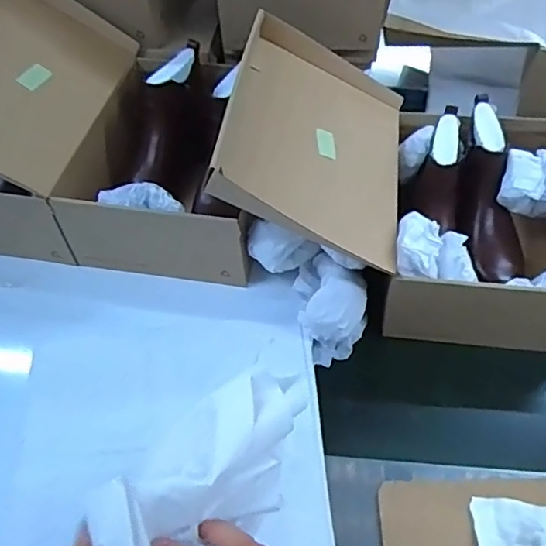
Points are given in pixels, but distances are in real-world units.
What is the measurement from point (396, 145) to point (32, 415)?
605 millimetres

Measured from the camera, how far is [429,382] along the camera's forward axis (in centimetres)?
73.4

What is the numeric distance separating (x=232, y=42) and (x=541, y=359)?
65.0 centimetres

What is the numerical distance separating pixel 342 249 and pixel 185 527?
379 millimetres

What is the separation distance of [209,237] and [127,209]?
10.9 centimetres

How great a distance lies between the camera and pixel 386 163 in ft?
2.610

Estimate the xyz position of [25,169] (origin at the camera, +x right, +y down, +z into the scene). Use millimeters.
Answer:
(-442, -182, 1037)

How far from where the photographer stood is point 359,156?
0.780 meters

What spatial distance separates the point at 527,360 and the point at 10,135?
880mm

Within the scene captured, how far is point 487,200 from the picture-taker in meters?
0.804

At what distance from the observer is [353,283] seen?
2.312ft

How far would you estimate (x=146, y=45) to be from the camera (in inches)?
36.07

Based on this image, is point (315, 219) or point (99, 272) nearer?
point (315, 219)

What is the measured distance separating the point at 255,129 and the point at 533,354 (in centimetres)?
46.4

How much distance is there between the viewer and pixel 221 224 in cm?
71.5

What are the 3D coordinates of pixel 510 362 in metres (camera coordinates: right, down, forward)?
(0.316, 0.118, 0.739)

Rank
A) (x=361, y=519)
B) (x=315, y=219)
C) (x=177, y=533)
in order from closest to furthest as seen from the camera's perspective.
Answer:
(x=177, y=533) → (x=361, y=519) → (x=315, y=219)

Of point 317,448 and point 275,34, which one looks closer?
point 317,448

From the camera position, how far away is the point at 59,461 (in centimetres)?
66.2

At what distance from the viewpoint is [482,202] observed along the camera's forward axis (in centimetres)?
80.7

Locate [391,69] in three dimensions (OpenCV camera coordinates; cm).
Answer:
(27.3, -46.5, 133.4)

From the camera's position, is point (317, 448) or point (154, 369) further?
point (154, 369)

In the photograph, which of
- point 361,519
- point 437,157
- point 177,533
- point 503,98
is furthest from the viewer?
point 503,98
